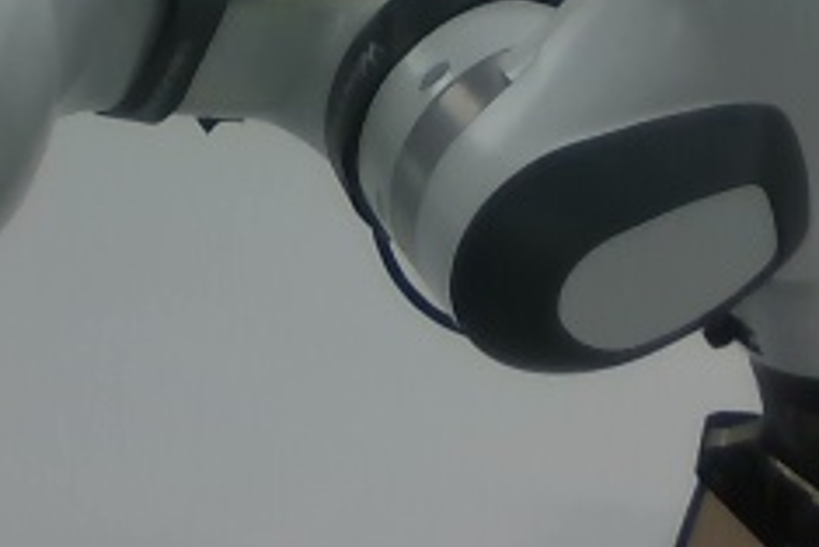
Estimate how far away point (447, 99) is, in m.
0.643
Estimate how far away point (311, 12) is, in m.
0.693
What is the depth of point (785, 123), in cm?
62.2
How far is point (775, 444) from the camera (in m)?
0.773
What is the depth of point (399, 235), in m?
0.662
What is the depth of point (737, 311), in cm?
70.1
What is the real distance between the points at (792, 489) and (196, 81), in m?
0.310
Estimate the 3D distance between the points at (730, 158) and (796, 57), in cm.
3.5
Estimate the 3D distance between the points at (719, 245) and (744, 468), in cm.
21.4
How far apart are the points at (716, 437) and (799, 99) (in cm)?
22.4
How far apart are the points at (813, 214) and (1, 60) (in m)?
0.270
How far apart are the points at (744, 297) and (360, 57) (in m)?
0.148
